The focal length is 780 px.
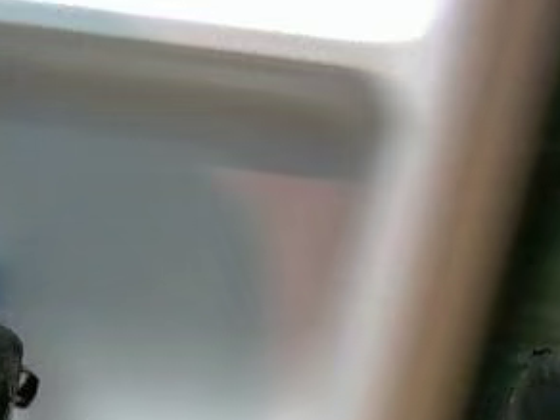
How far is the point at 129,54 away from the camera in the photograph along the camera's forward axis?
24.9cm

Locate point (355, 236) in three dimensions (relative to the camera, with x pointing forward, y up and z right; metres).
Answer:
(0.281, -0.010, 0.027)

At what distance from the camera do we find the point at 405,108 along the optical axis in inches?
10.51

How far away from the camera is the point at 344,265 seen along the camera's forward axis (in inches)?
11.14

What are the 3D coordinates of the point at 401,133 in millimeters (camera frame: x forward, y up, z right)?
(272, 25, 41)

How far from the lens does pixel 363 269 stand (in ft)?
0.923

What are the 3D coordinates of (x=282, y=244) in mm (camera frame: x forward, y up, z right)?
(286, -13, 1)

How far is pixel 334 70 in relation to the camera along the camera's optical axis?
0.262m

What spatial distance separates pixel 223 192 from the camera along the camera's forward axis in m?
0.284

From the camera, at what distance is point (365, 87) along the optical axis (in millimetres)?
270

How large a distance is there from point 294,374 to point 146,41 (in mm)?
138

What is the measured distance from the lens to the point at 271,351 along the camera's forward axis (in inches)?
11.78

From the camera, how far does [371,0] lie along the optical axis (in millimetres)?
244
